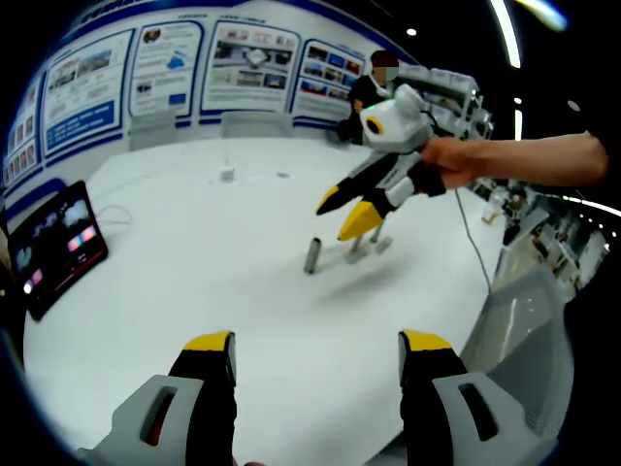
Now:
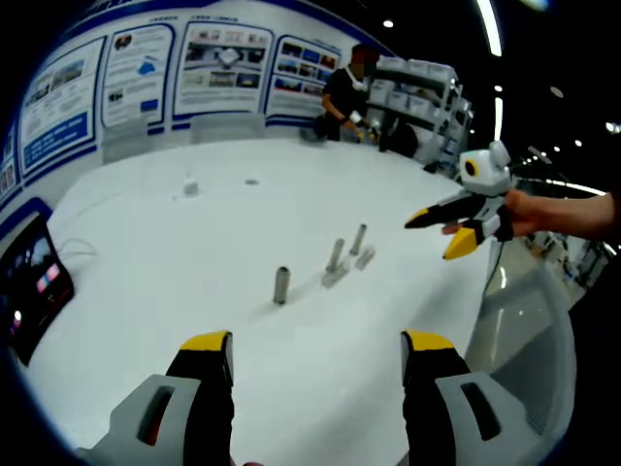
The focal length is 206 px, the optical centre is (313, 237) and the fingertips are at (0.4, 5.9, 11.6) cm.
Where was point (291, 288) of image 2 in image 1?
[320, 261]
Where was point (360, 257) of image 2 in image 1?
[379, 244]
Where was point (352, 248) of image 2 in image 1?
[372, 236]
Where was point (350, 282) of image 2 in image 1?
[370, 263]
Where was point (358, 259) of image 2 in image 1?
[377, 246]
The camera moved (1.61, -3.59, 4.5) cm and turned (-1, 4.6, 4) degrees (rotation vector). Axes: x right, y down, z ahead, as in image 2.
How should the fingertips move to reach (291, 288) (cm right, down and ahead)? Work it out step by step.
Match in image 1: (320, 261)
Lens distortion: small
Corrected for the turn = (320, 261) rotated by (1, -4.6, -4) degrees = (305, 257)
Disparity in y = 257 - 288 = -31 px
Pixels from centre = 257 - 237 = 20 px
Depth = (focal length · move down - pixels from centre · move ahead) / disparity = (206 · (-3.59) - 20 · 4.5) / (-31) = (-739.54 - 90) / (-31) = -829.54 / (-31) = 26.8 cm
Right of the camera ≈ -2.9 cm
Down from the camera ≈ 6.8 cm
From the fingertips = (right, down, depth) - fingertips = (-2.9, 6.8, 26.8) - (0.4, 5.9, 11.6) = (-3.3, 0.9, 15.2) cm
Between the fingers? no
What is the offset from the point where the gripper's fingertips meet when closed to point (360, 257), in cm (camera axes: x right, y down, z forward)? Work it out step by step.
Match in image 1: (379, 244)
Lens distortion: small
Corrected for the turn = (379, 244) rotated by (1, -4.6, -4) degrees = (361, 236)
Disparity in y = 236 - 257 = -21 px
Pixels from centre = 236 - 237 = -1 px
Depth = (focal length · move down - pixels from centre · move ahead) / disparity = (206 · (-3.59) - (-1) · 4.5) / (-21) = (-739.54 - (-4.5)) / (-21) = -735.04 / (-21) = 35.0 cm
Right of the camera ≈ 8.1 cm
Down from the camera ≈ 3.5 cm
From the fingertips = (right, down, depth) - fingertips = (8.1, 3.5, 35.0) - (0.4, 5.9, 11.6) = (7.7, -2.4, 23.4) cm
Between the fingers? no
